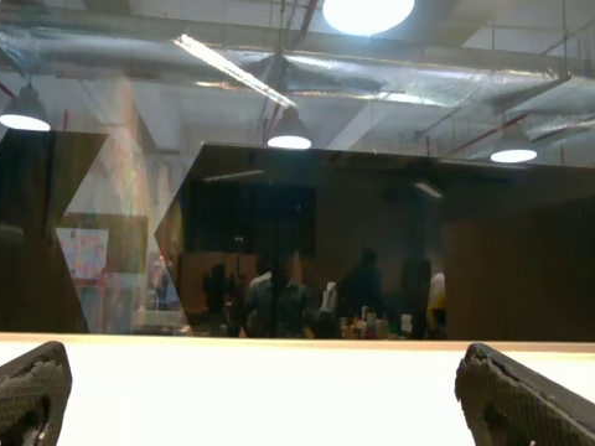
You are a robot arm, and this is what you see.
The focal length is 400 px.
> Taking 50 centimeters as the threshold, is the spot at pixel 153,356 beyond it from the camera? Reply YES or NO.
YES
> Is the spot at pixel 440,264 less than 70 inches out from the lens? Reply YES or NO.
YES
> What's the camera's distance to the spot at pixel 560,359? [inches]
around 37.3 inches
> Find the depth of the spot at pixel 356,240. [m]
around 0.942 meters
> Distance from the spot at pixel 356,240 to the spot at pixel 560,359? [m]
around 0.525 meters
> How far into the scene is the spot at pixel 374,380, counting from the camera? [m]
around 0.857 meters
